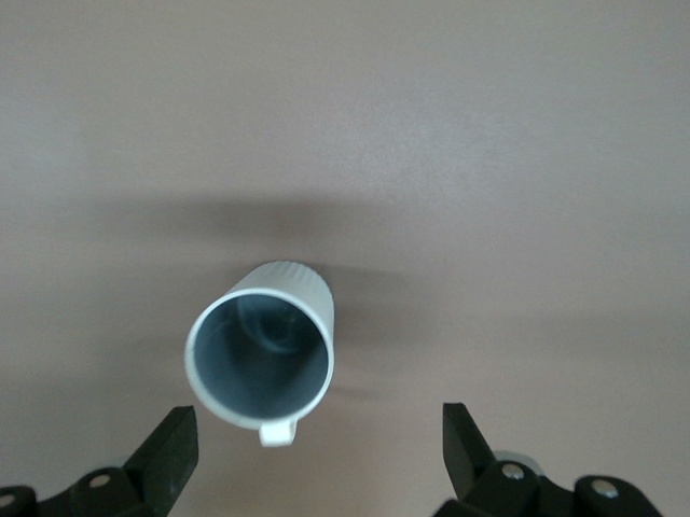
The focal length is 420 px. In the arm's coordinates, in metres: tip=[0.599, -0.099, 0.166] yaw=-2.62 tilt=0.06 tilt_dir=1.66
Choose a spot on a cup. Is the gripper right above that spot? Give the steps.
Cup: at (260, 345)
Where the gripper would land: (331, 336)
Offset right in the picture ≈ -0.060 m
Offset up in the picture ≈ -0.035 m
Picture right, in the arm's axes = (cos(yaw), sin(yaw)) = (cos(-2.62), sin(-2.62)) = (-0.867, -0.498)
Picture up, in the arm's axes = (-sin(yaw), cos(yaw)) = (0.498, -0.867)
Move = offset right × picture right + offset up × picture up = -0.060 × (-0.867, -0.498) + (-0.035) × (0.498, -0.867) = (0.035, 0.060) m
New position = tip + move = (0.599, -0.099) + (0.035, 0.060) = (0.634, -0.039) m
Distance to move = √(0.035² + 0.060²) = 0.069 m
Lined up (within 0.02 m)? 0.069 ≥ 0.02, so no
